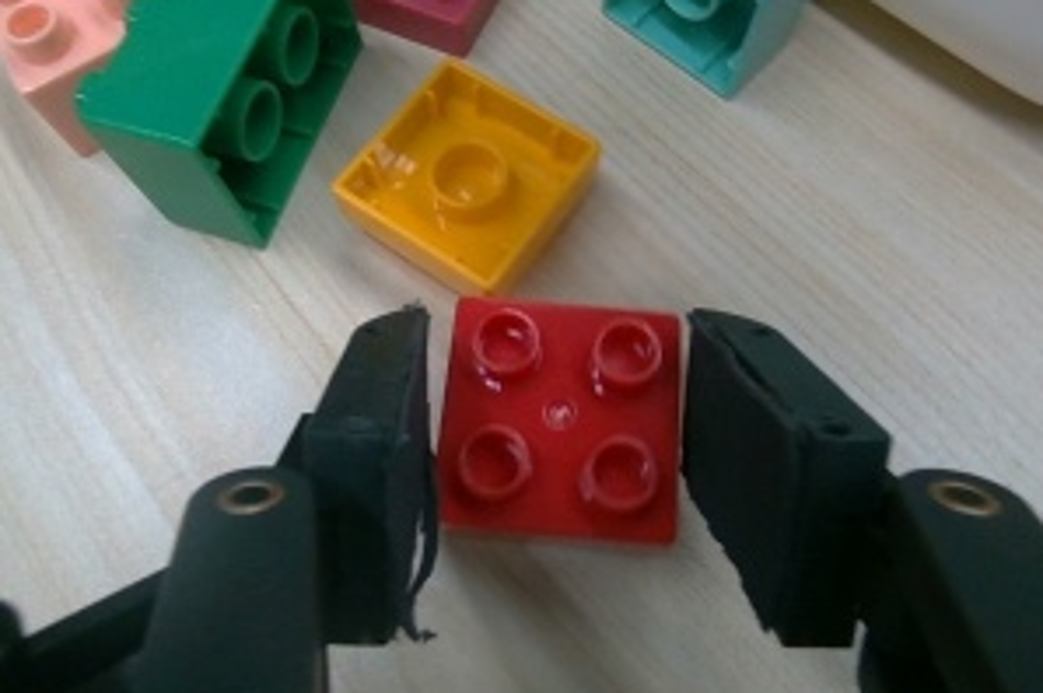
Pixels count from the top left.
Q: need width of the orange brick at (x=463, y=183)
I need it in mm. Tell me briefly.
A: The estimated width of the orange brick at (x=463, y=183) is 33mm.
Q: Estimate the distance from the camera to the orange brick at (x=463, y=183). I need it in mm. Answer in a sentence.
A: From the look of it, the orange brick at (x=463, y=183) is 128mm from the camera.
